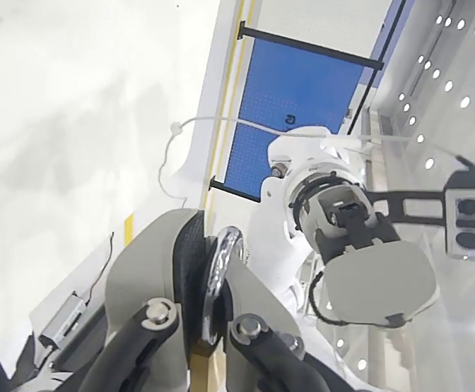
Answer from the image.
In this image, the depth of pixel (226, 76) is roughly 3.2 m.
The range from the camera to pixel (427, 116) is 12.1 m.
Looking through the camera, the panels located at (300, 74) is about 3.0 m away.
